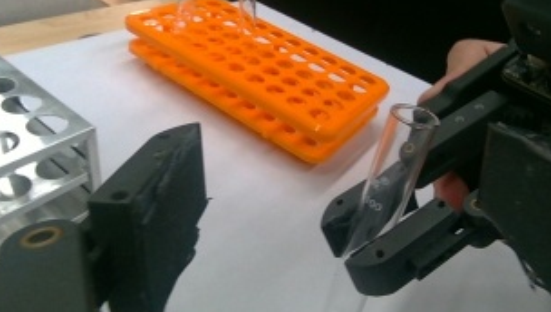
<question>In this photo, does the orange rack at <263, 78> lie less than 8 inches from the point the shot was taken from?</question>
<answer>no</answer>
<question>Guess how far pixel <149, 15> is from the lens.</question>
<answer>15.6 inches</answer>
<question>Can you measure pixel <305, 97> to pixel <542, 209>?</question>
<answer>10.3 inches</answer>
